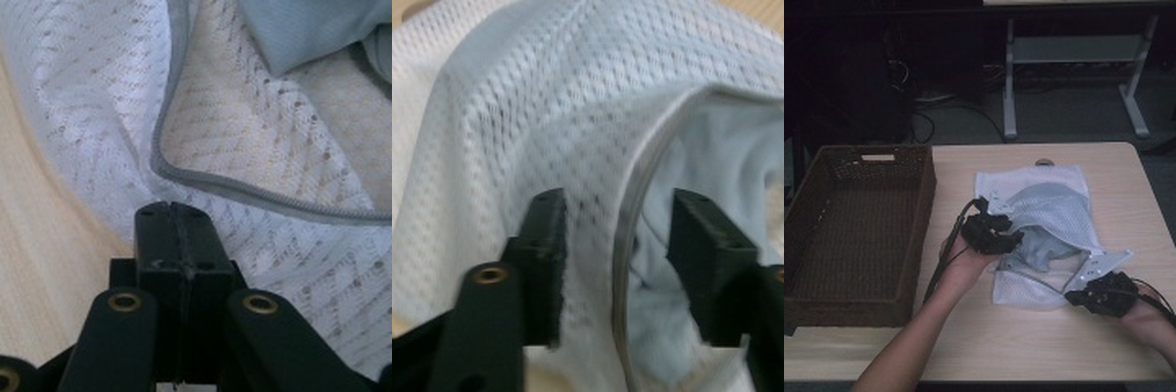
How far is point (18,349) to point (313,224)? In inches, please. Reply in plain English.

roughly 3.3 inches

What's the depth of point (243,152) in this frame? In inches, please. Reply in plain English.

Estimated at 5.0 inches.

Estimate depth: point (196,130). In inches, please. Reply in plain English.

Looks like 5.0 inches.

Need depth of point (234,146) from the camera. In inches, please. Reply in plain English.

Close to 5.0 inches.

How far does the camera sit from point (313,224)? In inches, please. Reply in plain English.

It's roughly 4.3 inches from the lens.

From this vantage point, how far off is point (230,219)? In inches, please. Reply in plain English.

Estimated at 4.2 inches.

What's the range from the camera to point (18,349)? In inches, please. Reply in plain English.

Maybe 4.0 inches.

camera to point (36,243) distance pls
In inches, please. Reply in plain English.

It's 4.5 inches away.

